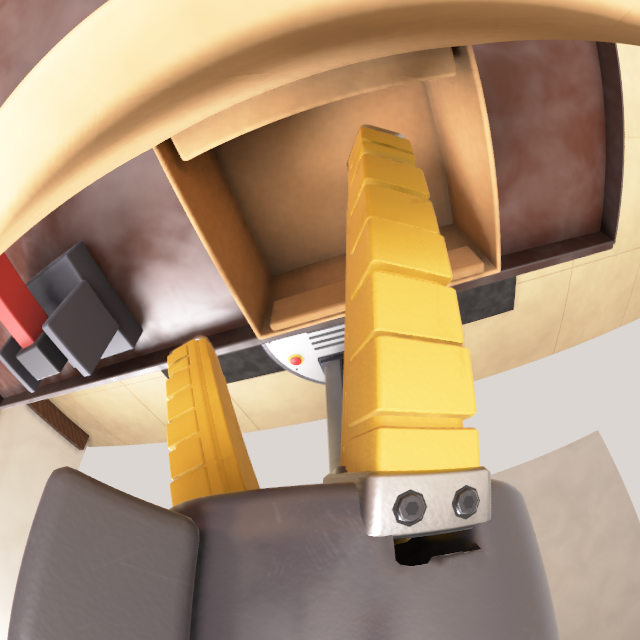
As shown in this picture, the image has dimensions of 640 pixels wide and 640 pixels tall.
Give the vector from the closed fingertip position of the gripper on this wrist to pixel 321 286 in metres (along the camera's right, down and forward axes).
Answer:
(-0.002, -0.015, 0.051)

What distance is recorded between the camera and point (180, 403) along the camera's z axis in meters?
0.110

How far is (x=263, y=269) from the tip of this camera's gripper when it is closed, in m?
0.084

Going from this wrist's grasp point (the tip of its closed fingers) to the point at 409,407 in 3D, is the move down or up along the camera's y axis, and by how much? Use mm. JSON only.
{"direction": "down", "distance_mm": 17}

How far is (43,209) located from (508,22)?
7.4 cm

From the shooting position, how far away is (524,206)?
194mm

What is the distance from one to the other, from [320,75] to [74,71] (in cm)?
11.0

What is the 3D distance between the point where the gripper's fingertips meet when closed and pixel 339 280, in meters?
0.053

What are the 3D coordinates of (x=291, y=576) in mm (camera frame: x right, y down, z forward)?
(-3, 30, 28)

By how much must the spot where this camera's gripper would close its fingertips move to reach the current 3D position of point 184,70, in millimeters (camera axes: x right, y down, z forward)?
(-13, -12, -126)

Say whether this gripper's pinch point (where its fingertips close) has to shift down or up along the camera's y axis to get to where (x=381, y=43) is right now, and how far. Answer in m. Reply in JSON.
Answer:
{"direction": "up", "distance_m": 0.040}

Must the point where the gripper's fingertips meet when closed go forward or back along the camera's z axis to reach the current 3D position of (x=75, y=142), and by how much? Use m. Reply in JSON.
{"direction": "back", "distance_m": 0.124}

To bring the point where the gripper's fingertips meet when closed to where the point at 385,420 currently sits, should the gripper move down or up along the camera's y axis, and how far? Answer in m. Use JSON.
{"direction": "down", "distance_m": 0.019}

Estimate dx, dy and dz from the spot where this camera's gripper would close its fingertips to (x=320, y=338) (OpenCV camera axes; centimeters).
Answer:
(-0.2, 5.6, 73.7)

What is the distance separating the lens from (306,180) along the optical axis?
0.182 meters

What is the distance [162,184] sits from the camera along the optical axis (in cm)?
18.1

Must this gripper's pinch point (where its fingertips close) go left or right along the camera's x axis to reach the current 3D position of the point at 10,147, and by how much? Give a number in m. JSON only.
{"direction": "left", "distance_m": 0.031}

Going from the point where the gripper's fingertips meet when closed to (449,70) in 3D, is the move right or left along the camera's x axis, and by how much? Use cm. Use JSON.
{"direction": "right", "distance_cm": 4.8}

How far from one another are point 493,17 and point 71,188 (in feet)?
0.222

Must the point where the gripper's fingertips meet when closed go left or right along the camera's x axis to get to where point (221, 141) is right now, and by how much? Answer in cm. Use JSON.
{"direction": "left", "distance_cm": 4.3}
